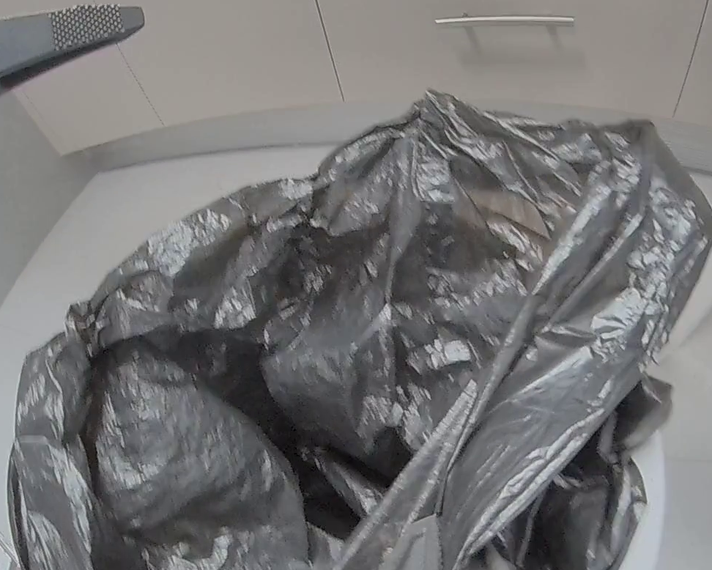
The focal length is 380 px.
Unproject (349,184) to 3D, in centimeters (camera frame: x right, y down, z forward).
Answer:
(-0.3, -4.3, 16.2)

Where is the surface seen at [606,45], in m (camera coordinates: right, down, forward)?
(0.272, -0.289, 0.339)

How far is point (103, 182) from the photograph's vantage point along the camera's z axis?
902mm

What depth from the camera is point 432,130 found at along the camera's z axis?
178 mm

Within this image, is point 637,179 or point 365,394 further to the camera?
point 365,394

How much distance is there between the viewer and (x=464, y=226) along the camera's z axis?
163 millimetres

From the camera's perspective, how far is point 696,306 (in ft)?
0.781

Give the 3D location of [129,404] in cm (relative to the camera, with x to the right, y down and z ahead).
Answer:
(-9.7, 4.6, 14.6)

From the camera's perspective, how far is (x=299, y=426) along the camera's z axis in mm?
184

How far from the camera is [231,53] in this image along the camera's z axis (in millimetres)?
520

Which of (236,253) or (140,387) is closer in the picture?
(140,387)

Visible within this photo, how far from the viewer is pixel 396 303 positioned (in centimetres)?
16.9

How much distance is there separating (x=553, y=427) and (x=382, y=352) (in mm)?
90

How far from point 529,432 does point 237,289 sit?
0.132m

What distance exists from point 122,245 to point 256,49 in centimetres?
42.9

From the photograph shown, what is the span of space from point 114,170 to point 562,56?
1026 millimetres

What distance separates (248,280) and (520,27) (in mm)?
424

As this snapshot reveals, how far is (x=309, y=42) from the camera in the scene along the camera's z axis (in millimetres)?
476

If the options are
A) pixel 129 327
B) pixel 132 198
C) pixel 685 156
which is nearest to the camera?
pixel 129 327

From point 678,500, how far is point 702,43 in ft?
1.621

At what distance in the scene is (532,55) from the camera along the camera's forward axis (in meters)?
0.390

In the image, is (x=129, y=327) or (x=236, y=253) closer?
(x=129, y=327)

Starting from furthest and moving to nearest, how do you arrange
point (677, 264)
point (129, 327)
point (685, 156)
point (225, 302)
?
1. point (685, 156)
2. point (225, 302)
3. point (129, 327)
4. point (677, 264)
